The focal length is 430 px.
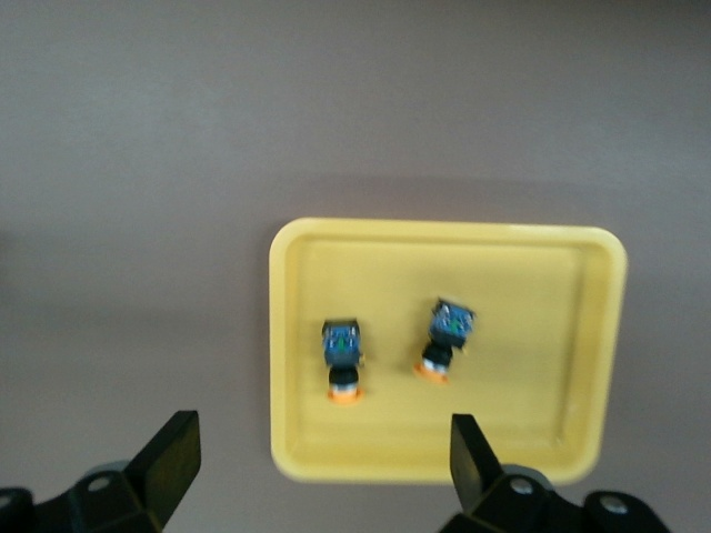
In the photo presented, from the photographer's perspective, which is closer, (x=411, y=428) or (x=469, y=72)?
(x=469, y=72)

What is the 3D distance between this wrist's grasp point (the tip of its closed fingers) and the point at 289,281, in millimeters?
251

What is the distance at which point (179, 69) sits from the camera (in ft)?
1.274

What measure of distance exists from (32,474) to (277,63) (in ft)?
1.629

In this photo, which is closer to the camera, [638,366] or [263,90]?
[263,90]

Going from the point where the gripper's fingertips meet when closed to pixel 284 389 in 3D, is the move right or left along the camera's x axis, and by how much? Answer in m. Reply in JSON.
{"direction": "left", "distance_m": 0.060}

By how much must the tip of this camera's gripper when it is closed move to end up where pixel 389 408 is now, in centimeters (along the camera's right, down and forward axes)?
(4.4, 8.8, 29.0)

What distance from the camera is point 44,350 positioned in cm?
43.3

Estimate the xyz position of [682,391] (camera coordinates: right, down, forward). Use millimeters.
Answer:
(347, 132, 455)

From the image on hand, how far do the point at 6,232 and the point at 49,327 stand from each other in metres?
0.100

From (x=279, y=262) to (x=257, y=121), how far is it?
133 millimetres

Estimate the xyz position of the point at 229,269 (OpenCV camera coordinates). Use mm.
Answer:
(-127, 1, 423)

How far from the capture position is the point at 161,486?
0.120 metres

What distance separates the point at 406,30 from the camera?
0.387 metres

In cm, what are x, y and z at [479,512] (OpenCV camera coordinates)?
(2.7, 5.4, 9.4)

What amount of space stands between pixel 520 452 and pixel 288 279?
1.020ft

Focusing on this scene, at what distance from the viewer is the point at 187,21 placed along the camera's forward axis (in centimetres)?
38.1

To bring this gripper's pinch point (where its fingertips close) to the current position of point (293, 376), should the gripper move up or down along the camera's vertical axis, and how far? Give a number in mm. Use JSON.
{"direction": "down", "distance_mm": 50}

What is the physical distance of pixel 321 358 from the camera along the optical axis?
44.1cm

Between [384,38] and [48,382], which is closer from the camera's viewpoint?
[384,38]

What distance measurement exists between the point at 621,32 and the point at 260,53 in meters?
0.331

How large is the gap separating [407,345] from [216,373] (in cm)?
19.9

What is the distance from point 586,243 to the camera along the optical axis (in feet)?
1.337

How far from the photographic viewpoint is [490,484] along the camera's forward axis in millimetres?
111

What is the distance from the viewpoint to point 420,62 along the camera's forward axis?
392 millimetres
